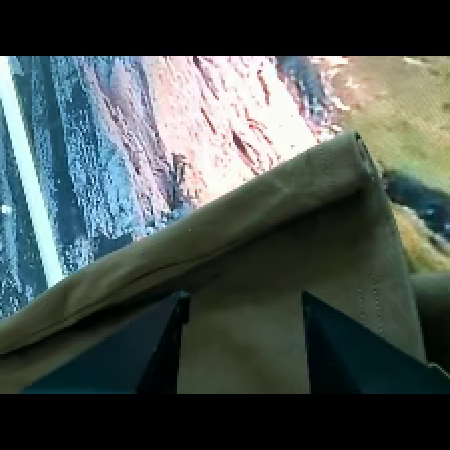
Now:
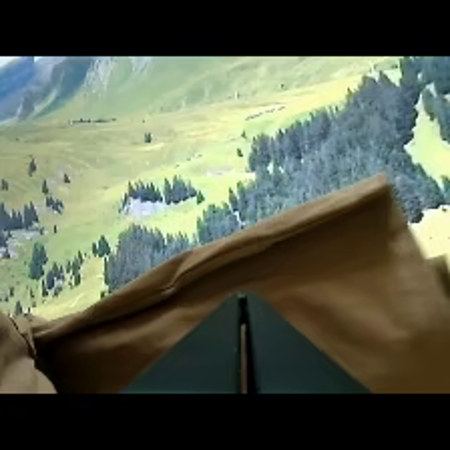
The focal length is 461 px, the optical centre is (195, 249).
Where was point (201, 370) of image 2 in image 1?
on the gripper
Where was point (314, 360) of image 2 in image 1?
on the gripper
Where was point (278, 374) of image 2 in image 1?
on the gripper
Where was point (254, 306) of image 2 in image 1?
on the gripper
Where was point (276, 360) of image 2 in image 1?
on the gripper
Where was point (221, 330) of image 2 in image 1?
on the gripper
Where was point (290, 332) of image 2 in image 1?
on the gripper
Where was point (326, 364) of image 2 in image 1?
on the gripper
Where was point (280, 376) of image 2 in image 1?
on the gripper
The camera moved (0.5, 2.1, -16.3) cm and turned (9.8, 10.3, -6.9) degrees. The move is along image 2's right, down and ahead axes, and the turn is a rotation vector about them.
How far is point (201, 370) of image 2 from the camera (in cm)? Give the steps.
Same point in image 1: it moves with the camera, so can't triangulate
Estimated depth ~ 10.6 cm
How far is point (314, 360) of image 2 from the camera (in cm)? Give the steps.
Same point in image 1: it moves with the camera, so can't triangulate
Estimated depth ~ 11.2 cm
